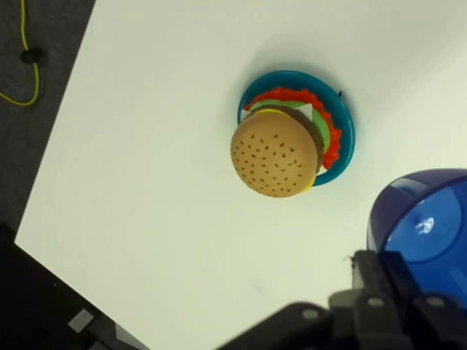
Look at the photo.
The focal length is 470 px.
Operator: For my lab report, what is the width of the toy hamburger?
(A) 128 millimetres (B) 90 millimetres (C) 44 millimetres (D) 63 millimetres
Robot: (B)
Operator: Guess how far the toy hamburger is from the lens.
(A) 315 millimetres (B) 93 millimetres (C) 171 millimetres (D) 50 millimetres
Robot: (A)
